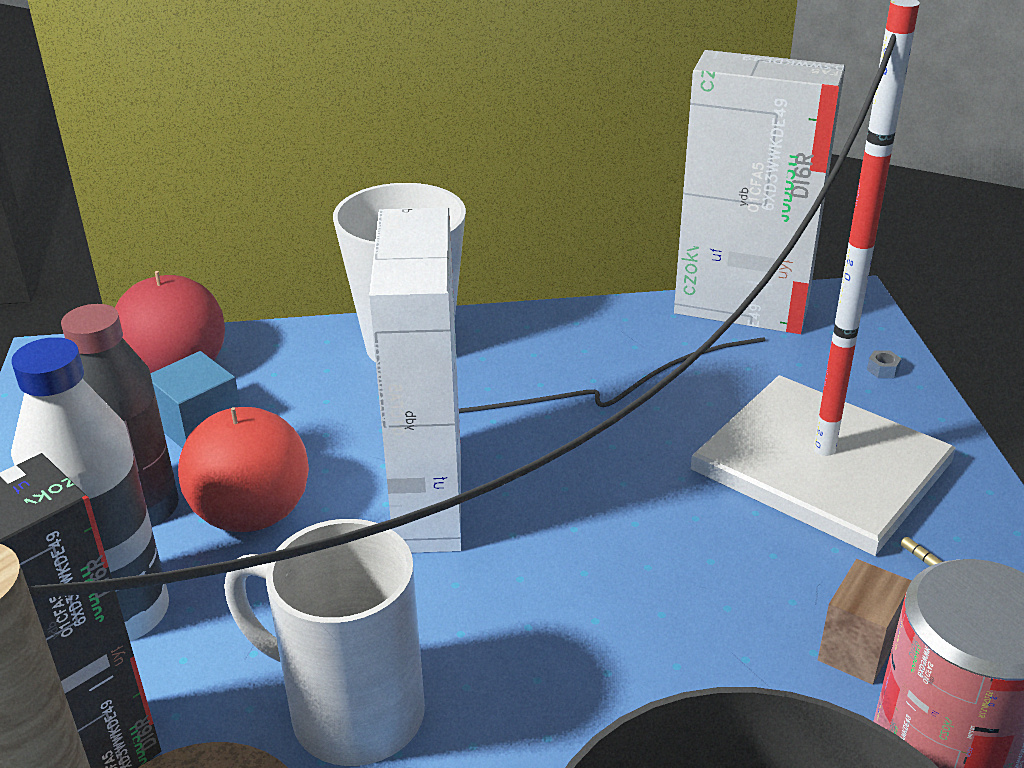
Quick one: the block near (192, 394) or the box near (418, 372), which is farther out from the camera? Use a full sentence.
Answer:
Between the box near (418, 372) and the block near (192, 394), the one lying at greater depth is the block.
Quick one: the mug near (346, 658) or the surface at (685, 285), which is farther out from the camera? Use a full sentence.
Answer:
Between the surface at (685, 285) and the mug near (346, 658), the one lying at greater depth is the surface at (685, 285).
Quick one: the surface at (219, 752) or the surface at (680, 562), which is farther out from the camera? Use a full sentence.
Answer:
Between the surface at (680, 562) and the surface at (219, 752), the one lying at greater depth is the surface at (680, 562).
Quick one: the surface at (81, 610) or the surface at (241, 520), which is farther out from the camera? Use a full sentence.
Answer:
Between the surface at (241, 520) and the surface at (81, 610), the one lying at greater depth is the surface at (241, 520).
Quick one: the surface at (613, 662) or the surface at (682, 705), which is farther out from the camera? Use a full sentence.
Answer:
Between the surface at (682, 705) and the surface at (613, 662), the one lying at greater depth is the surface at (613, 662).
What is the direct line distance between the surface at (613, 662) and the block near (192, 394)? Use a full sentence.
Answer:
The straight-line distance between the surface at (613, 662) and the block near (192, 394) is 31.4 cm.
